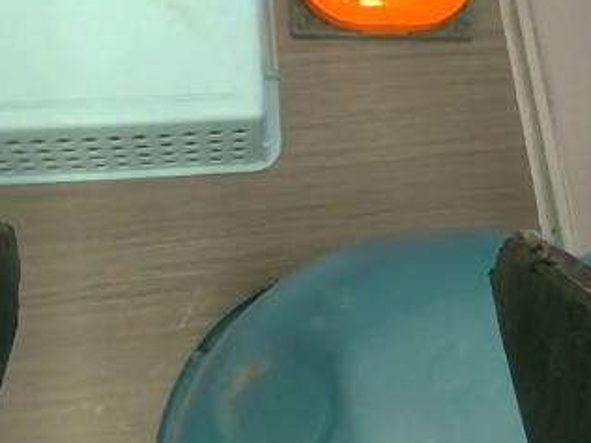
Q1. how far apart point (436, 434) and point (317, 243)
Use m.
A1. It comes to 0.290 m.

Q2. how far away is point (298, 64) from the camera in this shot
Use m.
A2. Approximately 0.557 m.

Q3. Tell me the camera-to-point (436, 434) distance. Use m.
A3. Depth: 0.248 m.

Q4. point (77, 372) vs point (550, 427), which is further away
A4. Point (77, 372), by depth.

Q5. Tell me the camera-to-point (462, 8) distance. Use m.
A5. Roughly 0.570 m from the viewpoint.

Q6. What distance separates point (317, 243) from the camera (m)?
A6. Close to 0.532 m.

